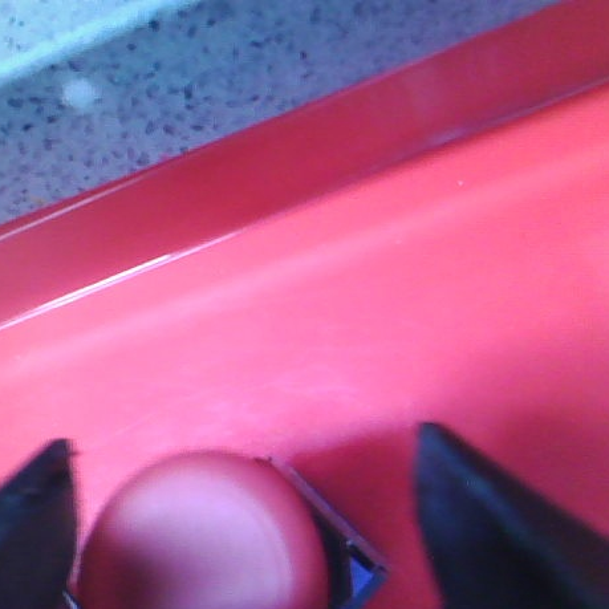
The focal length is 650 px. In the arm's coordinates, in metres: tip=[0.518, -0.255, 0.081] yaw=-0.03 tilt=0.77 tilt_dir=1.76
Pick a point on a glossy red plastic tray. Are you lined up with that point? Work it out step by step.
Glossy red plastic tray: pixel (283, 266)
Spot straight below the gripper: (255, 482)
Error right in the picture: about -0.001 m
Error up in the picture: about 0.067 m
Picture right, in the arm's axes = (cos(yaw), sin(yaw)) = (cos(-0.03), sin(-0.03)) = (1.000, -0.030)
Picture up, in the arm's axes = (-sin(yaw), cos(yaw)) = (0.030, 1.000)
Move = error right * picture right + error up * picture up = -0.001 * (1.000, -0.030) + 0.067 * (0.030, 1.000) = (0.001, 0.067) m
Goal = tip + move = (0.518, -0.255) + (0.001, 0.067) = (0.519, -0.188) m
Length of the move = sqrt(0.001^2 + 0.067^2) = 0.067 m
Lined up (within 0.02 m)? 0.067 >= 0.02, so no
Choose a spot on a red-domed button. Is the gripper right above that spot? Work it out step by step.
Red-domed button: pixel (202, 552)
Spot straight below the gripper: (255, 482)
Error right in the picture: about -0.004 m
Error up in the picture: about -0.012 m
Picture right, in the arm's axes = (cos(yaw), sin(yaw)) = (cos(-0.03), sin(-0.03)) = (1.000, -0.030)
Picture up, in the arm's axes = (-sin(yaw), cos(yaw)) = (0.030, 1.000)
Move = error right * picture right + error up * picture up = -0.004 * (1.000, -0.030) + (-0.012) * (0.030, 1.000) = (-0.004, -0.012) m
Goal = tip + move = (0.518, -0.255) + (-0.004, -0.012) = (0.514, -0.267) m
Length of the move = sqrt((-0.004)^2 + (-0.012)^2) = 0.013 m
Lined up (within 0.02 m)? 0.013 < 0.02, so yes
